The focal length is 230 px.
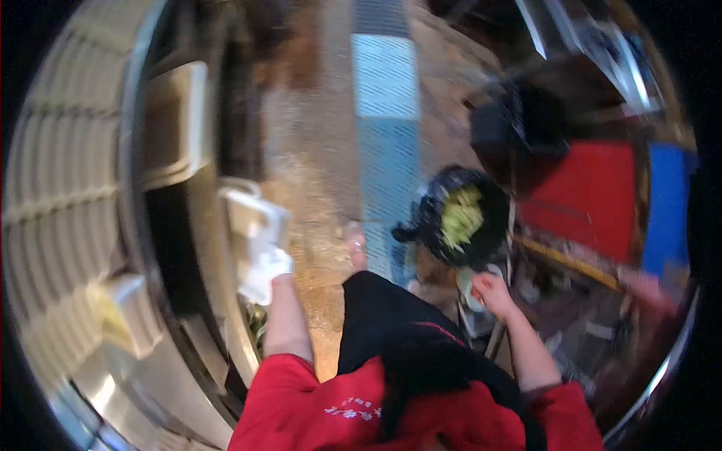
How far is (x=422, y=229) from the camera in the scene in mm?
758

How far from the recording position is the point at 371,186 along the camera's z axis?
41.12 inches

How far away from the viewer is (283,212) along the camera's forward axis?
23.02 inches

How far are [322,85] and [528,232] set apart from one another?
125.3 centimetres

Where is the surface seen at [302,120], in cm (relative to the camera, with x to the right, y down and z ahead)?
(-22.7, -47.5, 93.6)

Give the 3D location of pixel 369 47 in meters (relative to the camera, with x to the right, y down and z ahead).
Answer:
(0.079, -0.854, 0.852)

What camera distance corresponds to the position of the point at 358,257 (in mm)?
1024

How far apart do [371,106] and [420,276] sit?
2.853 ft

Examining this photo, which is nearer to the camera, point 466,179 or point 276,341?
point 276,341

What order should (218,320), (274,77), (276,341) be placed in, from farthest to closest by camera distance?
(274,77)
(218,320)
(276,341)

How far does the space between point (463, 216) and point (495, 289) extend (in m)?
0.499

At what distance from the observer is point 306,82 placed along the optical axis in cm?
88.8

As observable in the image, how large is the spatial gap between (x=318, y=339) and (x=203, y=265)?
2.774ft

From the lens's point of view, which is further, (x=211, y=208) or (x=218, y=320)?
(x=218, y=320)

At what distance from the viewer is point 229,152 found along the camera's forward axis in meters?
0.871

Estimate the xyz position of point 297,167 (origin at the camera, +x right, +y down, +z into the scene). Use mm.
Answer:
(-245, -264, 980)

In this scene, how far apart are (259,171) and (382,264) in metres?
0.725

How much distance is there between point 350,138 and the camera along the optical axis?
3.206 feet

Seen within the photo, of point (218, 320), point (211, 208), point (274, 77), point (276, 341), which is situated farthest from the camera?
point (274, 77)

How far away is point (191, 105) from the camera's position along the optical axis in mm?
379

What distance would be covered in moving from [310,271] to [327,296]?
0.161 m

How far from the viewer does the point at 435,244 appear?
2.406ft
